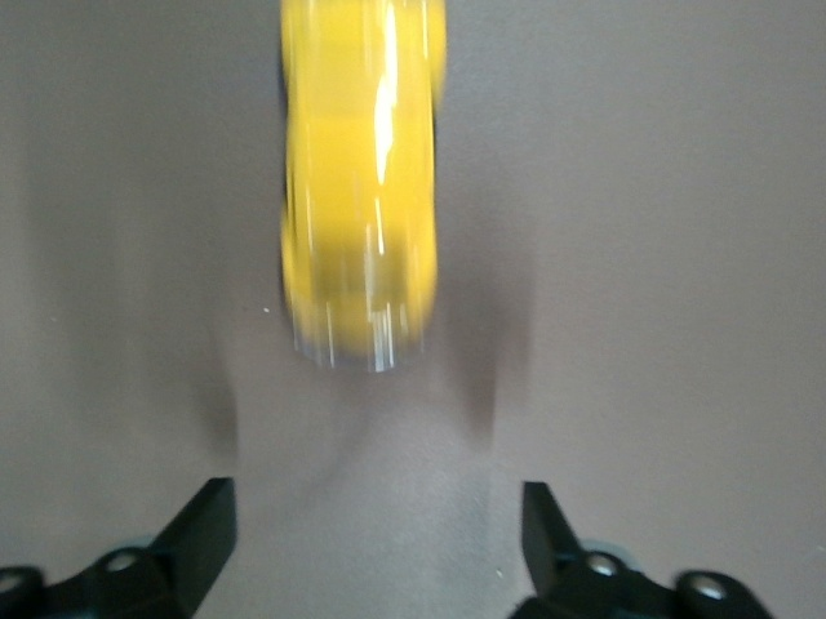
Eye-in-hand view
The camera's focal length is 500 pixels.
- What translation of the gripper, in its own frame, lands the fingertips on the car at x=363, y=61?
- left by 0.003 meters, up by 0.129 meters and back by 0.019 meters
